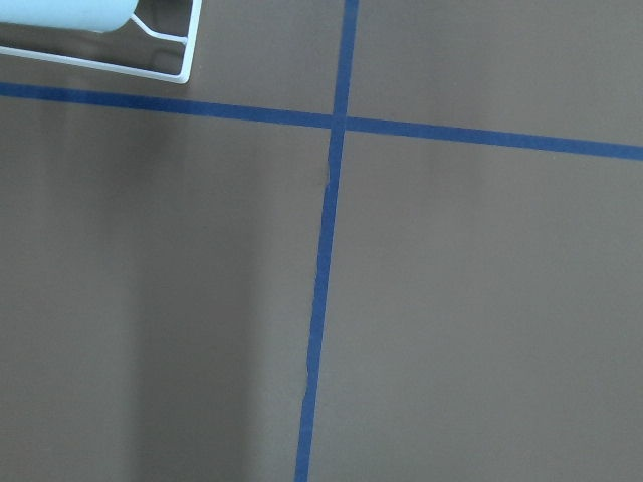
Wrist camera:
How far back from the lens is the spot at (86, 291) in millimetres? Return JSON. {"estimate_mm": 342}
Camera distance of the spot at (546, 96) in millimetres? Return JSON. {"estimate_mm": 334}
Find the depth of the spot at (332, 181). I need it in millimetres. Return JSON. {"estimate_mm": 337}
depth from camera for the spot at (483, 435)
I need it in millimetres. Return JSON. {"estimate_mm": 348}
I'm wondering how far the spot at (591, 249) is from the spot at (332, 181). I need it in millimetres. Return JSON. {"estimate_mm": 196}
